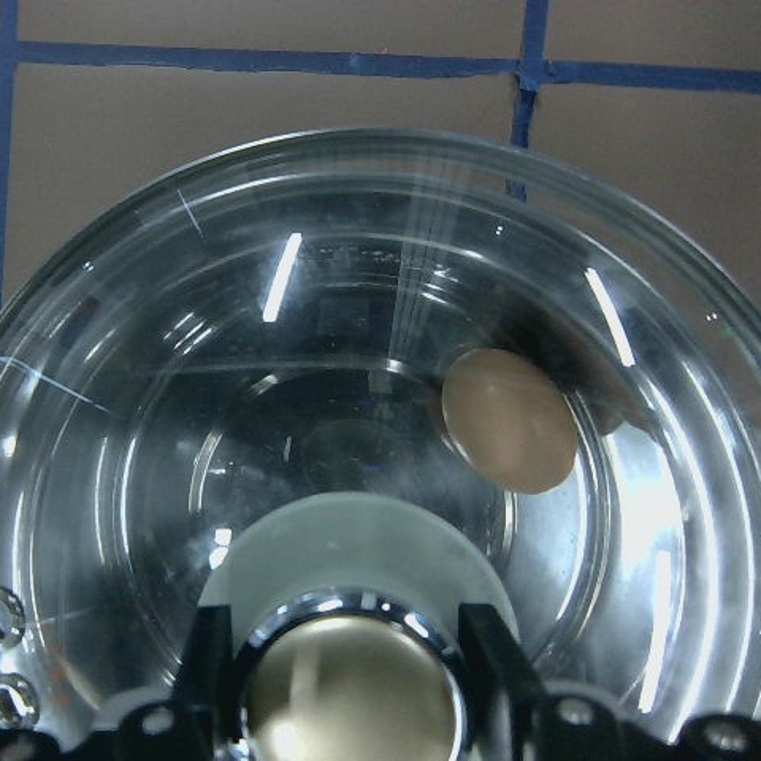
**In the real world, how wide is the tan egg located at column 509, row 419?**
2.3 in

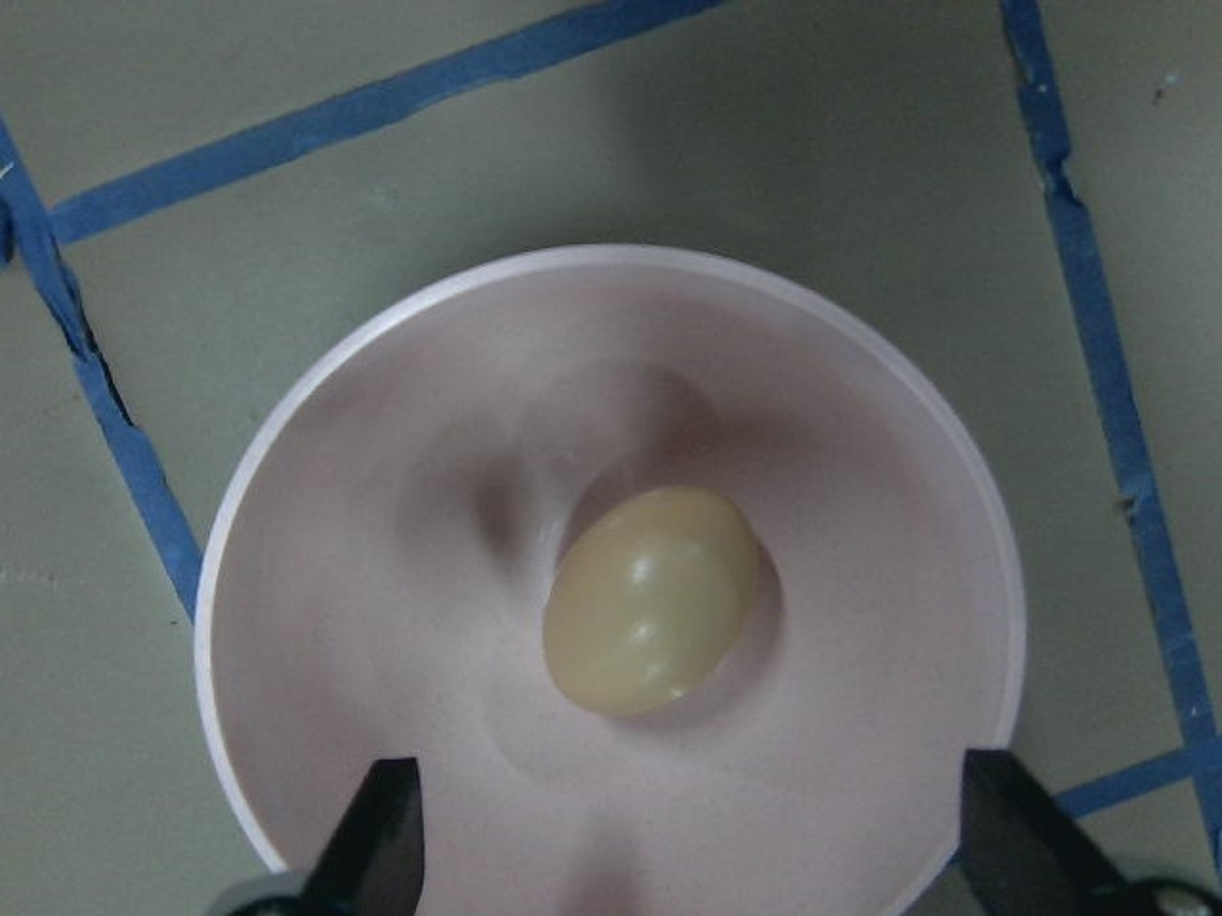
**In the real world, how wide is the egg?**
2.2 in

